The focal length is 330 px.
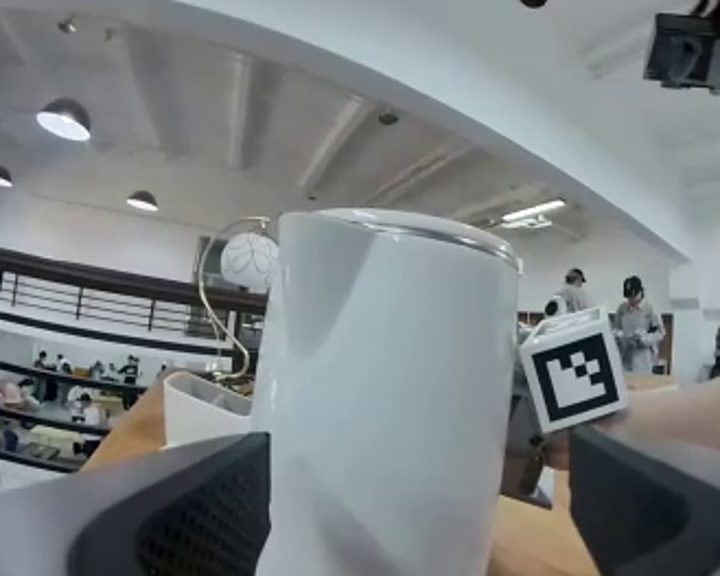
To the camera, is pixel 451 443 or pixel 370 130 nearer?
pixel 451 443

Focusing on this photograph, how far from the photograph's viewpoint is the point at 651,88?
2.159m

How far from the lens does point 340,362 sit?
12.0cm

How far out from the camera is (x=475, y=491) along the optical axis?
0.410 feet

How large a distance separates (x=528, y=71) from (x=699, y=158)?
10.020 feet

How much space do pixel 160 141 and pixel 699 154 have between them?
8.282 meters

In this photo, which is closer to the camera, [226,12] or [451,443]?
[451,443]

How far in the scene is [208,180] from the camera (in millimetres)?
6210

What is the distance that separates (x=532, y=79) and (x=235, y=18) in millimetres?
2054

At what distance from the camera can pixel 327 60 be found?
1.453m

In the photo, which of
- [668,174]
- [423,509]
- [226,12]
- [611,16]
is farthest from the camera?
[668,174]

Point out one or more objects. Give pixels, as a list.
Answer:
- white container (206, 404)

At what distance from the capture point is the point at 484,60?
182.3cm

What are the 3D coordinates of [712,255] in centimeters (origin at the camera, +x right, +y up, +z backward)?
(461.7, 41.2, -286.5)

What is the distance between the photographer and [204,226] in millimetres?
6263

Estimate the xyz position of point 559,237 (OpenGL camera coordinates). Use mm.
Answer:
(3496, 894, -5100)

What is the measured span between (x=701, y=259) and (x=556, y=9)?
377.6cm

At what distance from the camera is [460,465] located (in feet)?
0.396
